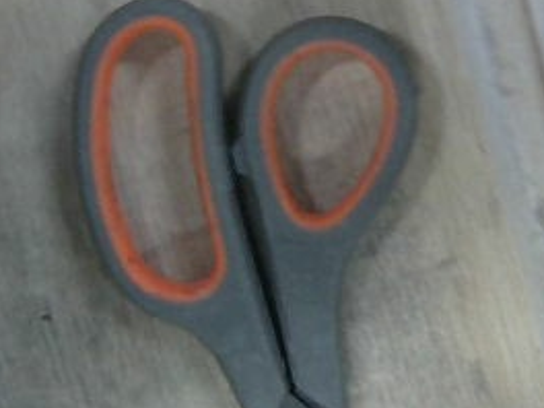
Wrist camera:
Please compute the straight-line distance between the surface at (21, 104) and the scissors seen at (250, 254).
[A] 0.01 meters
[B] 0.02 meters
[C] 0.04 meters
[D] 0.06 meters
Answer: D
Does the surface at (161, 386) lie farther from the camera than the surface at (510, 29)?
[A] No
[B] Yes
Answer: B
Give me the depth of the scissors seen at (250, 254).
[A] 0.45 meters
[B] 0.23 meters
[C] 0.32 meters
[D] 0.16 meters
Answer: B
